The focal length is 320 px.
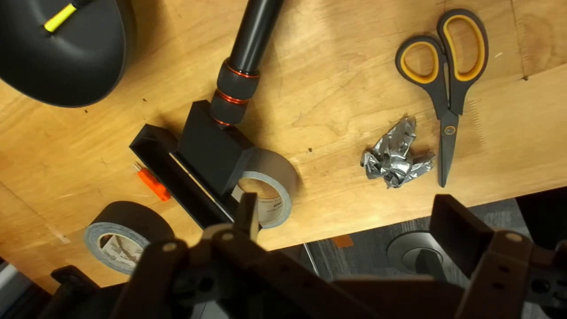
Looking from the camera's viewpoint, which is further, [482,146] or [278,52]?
[482,146]

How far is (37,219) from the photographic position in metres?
0.597

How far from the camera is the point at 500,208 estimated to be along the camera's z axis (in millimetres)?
1415

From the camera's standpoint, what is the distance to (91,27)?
14.06 inches

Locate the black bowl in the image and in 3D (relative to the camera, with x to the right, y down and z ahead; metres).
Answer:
(67, 62), at (-0.249, -0.113, 0.371)

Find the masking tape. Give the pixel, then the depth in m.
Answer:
(282,170), 0.396 m

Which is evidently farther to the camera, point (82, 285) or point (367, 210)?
point (82, 285)

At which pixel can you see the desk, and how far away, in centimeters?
(336,79), 34.3 centimeters

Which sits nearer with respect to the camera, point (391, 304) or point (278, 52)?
point (391, 304)

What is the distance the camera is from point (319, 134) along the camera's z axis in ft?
1.258

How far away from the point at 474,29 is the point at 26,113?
557mm

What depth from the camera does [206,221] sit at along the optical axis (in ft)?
1.198

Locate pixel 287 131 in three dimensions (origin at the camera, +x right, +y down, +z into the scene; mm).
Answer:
(2, -36, 390)

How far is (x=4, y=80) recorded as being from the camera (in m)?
0.333

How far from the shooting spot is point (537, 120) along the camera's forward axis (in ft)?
1.106

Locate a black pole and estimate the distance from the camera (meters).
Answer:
(257, 35), 0.277 meters

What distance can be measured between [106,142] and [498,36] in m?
0.482

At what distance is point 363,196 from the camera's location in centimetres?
42.5

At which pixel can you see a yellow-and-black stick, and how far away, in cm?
(60, 18), 34.8 cm

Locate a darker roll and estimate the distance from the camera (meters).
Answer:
(137, 218), 0.499 meters

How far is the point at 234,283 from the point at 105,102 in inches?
15.32

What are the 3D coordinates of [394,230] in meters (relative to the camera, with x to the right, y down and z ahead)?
(0.527, 0.334, 1.571)

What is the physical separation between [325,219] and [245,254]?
371mm
